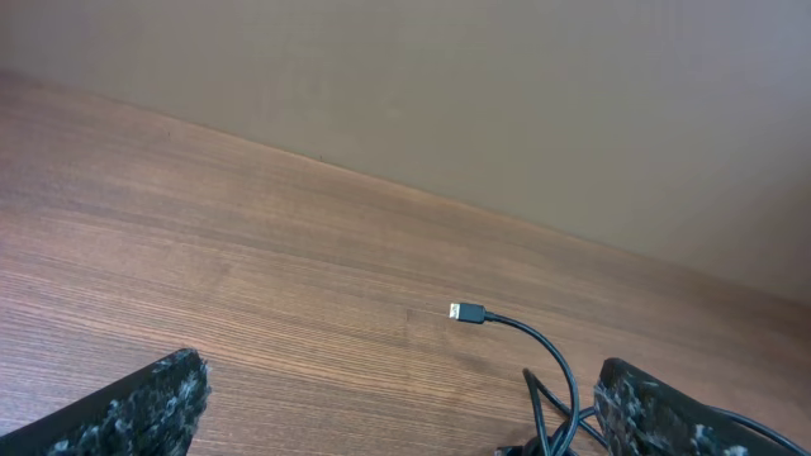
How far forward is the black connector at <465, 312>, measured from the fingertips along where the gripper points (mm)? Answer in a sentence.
Along the gripper's pointing direction, the black connector at <465, 312> lies ahead of the fingertips by 209 mm.
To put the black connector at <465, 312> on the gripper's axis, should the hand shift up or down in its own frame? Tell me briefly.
The gripper should go down.
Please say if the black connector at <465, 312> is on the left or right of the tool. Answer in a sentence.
To grasp the black connector at <465, 312>, the jaws have to slide right.
